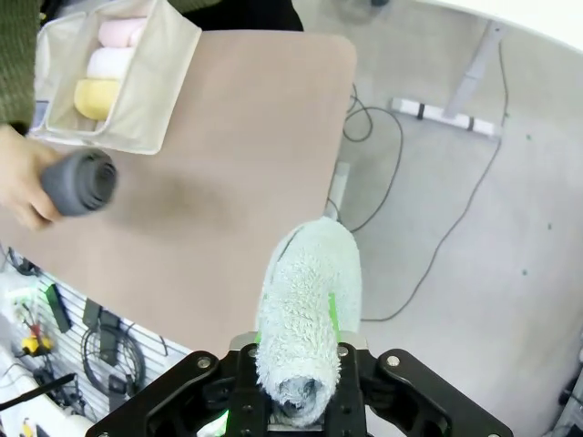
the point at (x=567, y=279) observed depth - 112.5 centimeters
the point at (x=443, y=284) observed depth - 127.9 centimeters
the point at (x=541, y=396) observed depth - 111.6 centimeters
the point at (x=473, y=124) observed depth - 123.9 centimeters
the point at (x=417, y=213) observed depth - 131.9 centimeters
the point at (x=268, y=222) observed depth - 52.3 centimeters
